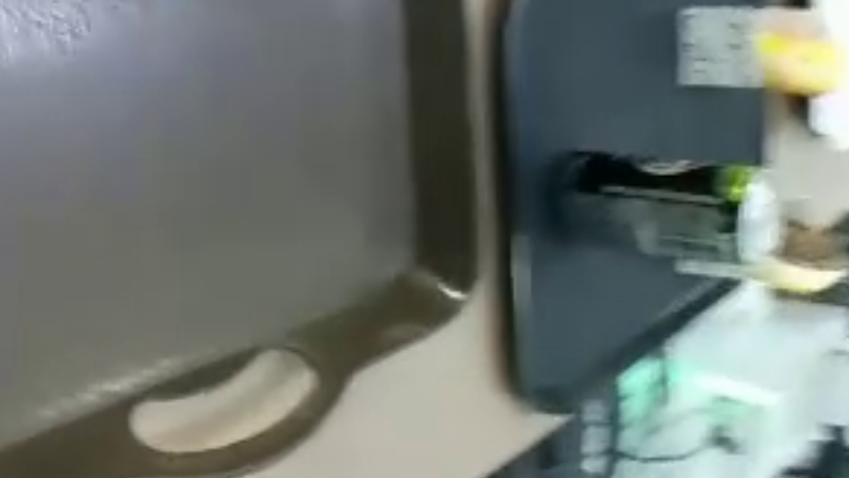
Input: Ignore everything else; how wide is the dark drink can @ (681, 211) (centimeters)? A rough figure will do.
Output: Probably around 5 centimeters.
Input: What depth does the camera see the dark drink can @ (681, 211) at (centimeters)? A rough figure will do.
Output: The dark drink can @ (681, 211) sits about 53 centimeters away.
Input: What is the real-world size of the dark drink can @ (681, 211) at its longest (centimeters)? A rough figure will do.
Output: About 12 centimeters, I think.
